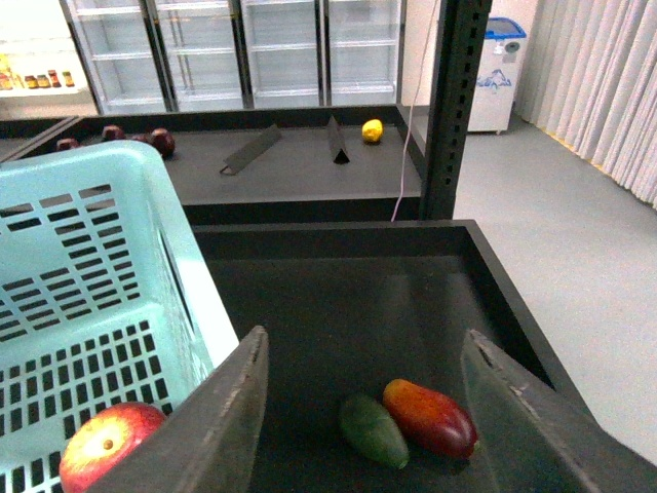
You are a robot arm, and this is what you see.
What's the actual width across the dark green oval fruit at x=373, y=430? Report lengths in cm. Probably around 5.5 centimeters.
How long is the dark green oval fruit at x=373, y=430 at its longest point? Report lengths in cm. I'd say 10.0 centimeters.
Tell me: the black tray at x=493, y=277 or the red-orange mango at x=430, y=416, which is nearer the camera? The red-orange mango sits closer.
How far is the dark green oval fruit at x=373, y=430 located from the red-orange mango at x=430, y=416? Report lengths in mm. Around 71 millimeters, point to point.
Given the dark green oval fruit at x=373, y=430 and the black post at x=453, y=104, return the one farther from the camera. The more distant is the black post.
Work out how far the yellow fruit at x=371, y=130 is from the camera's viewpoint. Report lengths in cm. It's 118.8 centimeters away.
